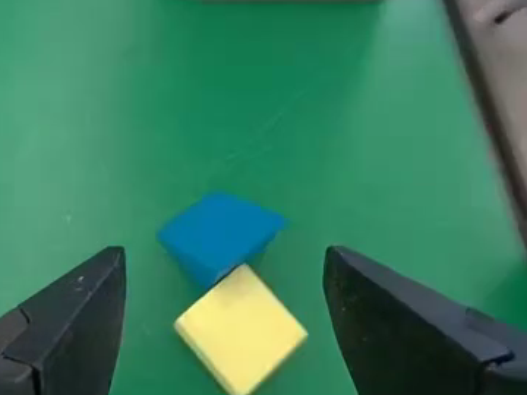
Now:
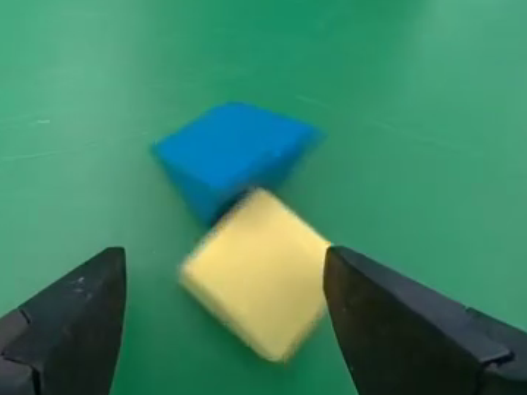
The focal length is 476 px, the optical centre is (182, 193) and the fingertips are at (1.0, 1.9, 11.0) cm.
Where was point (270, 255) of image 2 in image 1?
[245, 316]
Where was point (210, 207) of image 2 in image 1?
[203, 278]
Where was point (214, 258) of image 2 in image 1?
[205, 316]
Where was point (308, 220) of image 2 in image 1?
[274, 292]
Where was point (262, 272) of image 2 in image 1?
[239, 328]
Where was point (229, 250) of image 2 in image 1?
[216, 311]
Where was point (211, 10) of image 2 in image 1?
[189, 125]
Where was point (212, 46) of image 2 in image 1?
[193, 153]
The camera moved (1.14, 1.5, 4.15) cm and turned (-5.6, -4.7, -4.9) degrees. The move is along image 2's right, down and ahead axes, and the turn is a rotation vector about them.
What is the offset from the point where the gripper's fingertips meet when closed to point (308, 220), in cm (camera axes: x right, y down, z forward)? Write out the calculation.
In image 1: (274, 292)
Lens distortion: small
With the camera's turn undone = (274, 292) rotated by (5.6, 4.7, 4.9) degrees = (306, 255)
Parallax in y = 255 − 220 = 35 px
Pixels from centre = 255 − 193 = 62 px
Depth = (focal length × move down − pixels from centre × move ahead) ÷ parallax = (476 × 1.5 − 62 × 4.15) ÷ 35 = (714 − 257.3) ÷ 35 = 456.7 ÷ 35 = 13.0 cm
Right of the camera = (x − centre x) × depth ÷ focal length = (308 − 182) × 13.0 ÷ 476 = 3.4 cm
Down from the camera = (y − centre y) × depth ÷ focal length = (220 − 193) × 13.0 ÷ 476 = 0.7 cm
From the fingertips = (right, down, depth) − fingertips = (3.4, 0.7, 13.0) − (1.0, 1.9, 11.0) = (2.4, -1.2, 2.0) cm
If I closed now, would that point be between the fingertips? no
